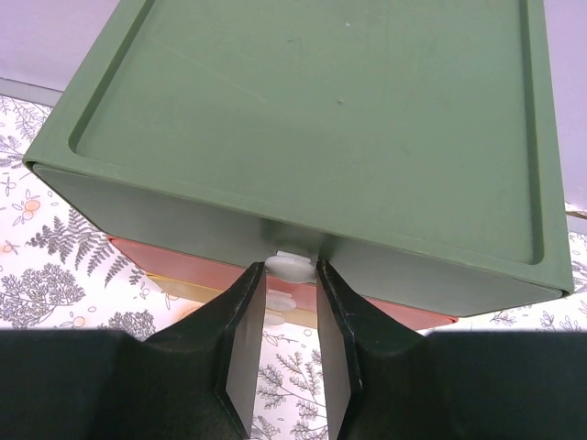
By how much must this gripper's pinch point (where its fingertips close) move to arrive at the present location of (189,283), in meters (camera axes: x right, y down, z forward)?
(-0.070, 0.022, 0.097)

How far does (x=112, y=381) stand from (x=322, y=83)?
5.13 inches

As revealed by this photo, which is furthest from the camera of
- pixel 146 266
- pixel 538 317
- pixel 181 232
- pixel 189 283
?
pixel 538 317

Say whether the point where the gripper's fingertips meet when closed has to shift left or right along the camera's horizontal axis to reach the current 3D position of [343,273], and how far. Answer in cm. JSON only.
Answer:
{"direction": "right", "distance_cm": 2.2}

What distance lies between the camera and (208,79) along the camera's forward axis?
0.134 m

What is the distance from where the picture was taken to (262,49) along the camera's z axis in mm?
142

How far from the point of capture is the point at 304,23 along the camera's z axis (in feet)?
0.492

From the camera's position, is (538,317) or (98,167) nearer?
(98,167)

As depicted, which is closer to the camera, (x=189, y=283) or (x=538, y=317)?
(x=189, y=283)

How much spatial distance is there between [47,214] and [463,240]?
354 mm

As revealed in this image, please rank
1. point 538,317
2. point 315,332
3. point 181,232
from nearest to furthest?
point 181,232 → point 315,332 → point 538,317

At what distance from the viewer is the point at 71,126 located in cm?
11.7

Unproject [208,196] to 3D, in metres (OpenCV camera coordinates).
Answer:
(-0.027, -0.009, 0.116)

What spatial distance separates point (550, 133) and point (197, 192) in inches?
5.49

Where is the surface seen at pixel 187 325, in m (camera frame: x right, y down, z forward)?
(-0.024, 0.023, 0.082)

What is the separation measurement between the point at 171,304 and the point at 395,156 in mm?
251

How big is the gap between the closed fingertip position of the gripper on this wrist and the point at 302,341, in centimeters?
18.6

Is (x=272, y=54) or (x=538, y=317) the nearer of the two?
(x=272, y=54)

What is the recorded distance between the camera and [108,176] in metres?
0.114

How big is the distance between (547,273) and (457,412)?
0.115 m

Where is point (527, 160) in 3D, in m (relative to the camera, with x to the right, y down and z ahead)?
(0.091, -0.025, 0.138)

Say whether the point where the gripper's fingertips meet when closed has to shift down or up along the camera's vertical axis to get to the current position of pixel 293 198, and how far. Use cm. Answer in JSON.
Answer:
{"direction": "up", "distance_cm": 2.8}

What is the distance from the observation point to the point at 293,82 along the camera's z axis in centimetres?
13.8

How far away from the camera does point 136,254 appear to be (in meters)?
0.196

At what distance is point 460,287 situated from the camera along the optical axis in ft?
0.452

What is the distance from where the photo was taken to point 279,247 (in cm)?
14.0

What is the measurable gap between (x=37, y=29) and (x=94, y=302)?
247mm
